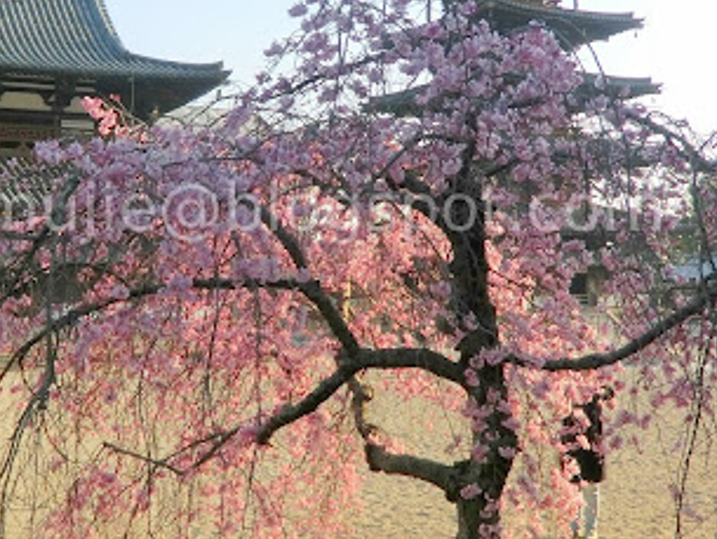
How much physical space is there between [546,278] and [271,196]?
6.45 ft

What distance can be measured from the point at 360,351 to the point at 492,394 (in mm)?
689

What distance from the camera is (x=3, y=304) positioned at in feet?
13.5

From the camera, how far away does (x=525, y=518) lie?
6.51 m

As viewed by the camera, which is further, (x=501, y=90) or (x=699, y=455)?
(x=699, y=455)

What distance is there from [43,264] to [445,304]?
2.09 meters

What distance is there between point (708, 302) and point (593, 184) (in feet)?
2.75

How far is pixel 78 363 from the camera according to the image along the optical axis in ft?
14.1

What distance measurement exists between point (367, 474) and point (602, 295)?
20.9 feet

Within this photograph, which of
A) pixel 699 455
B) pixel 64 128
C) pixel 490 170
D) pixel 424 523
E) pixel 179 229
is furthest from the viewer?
pixel 64 128

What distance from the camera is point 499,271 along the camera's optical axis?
5.82 metres

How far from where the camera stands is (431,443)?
1376 cm

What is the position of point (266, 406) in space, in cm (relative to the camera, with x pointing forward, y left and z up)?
(634, 62, -91)

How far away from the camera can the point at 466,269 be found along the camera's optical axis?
509 cm

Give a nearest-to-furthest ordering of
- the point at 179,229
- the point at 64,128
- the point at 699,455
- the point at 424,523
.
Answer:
the point at 179,229 < the point at 424,523 < the point at 699,455 < the point at 64,128

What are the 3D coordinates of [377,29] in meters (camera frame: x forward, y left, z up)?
(4.84, -0.09, 1.24)

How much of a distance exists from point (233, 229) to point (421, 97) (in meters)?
1.19

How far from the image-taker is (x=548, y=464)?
7257 millimetres

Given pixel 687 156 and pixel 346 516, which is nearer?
pixel 687 156

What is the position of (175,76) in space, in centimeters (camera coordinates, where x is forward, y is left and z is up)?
(2145, 428, 451)

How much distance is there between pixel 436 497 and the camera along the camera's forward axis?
35.4ft

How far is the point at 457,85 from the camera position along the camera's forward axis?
4590 millimetres
